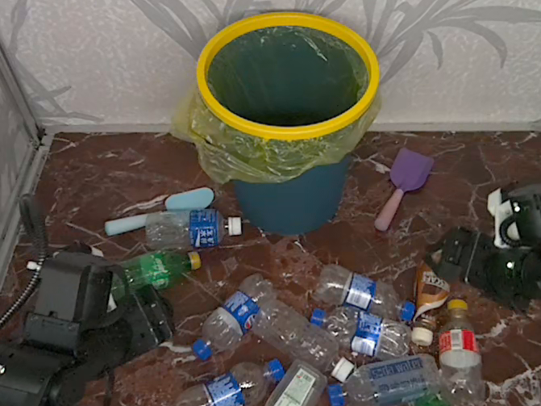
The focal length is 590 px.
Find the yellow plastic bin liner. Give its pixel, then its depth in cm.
(233, 156), 87.9 cm
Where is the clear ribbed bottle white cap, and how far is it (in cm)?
(285, 329), 88.0 cm
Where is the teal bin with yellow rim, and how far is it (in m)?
(282, 98), 1.075 m
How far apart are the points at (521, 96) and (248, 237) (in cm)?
63.9
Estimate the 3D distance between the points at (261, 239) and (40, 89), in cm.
55.2
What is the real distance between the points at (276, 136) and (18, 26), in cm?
58.9
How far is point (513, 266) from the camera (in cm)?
66.5
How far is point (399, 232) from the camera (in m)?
1.07
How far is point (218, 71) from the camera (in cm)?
94.9
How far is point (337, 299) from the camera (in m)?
0.94
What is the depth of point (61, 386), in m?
0.49
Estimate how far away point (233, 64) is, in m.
0.98
